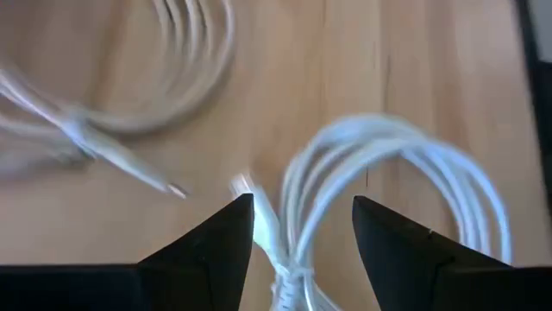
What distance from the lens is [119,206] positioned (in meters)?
0.143

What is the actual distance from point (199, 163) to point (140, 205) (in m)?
0.037

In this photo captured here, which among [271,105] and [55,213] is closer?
[55,213]

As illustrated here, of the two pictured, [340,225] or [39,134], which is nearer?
[39,134]

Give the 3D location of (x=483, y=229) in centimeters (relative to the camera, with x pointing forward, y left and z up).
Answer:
(18.2, -13.5, -4.7)

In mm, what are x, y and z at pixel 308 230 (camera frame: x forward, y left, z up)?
(144, -15, -37)

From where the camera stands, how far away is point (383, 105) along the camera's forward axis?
0.650ft

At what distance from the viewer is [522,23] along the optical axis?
259 mm

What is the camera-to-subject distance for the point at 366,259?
0.304ft

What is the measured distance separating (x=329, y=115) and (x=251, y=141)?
0.183 ft

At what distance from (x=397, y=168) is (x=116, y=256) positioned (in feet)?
0.571

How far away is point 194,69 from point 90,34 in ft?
0.201

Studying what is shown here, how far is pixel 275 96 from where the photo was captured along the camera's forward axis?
180mm

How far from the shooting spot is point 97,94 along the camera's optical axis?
0.154 m

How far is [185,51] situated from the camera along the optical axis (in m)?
0.172

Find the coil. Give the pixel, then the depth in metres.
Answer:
(379, 181), 0.183 metres

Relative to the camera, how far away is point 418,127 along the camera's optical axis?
0.662 ft
